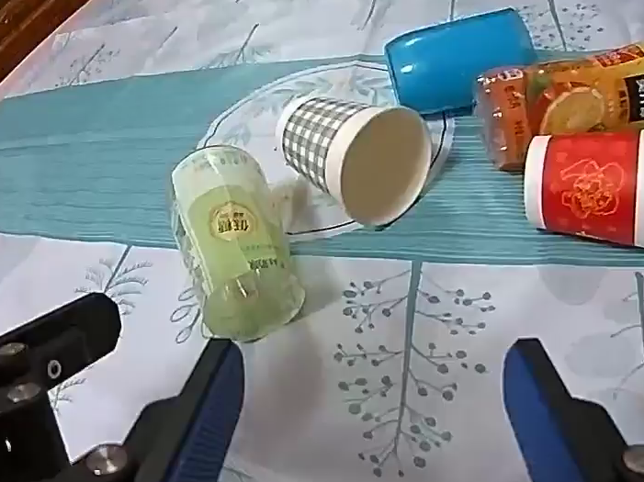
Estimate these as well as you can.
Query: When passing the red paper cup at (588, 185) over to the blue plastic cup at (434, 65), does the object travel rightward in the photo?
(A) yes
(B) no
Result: B
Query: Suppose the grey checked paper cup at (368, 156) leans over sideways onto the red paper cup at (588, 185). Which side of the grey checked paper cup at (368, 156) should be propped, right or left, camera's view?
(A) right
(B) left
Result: A
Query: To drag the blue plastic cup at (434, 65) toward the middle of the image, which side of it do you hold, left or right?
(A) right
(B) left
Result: B
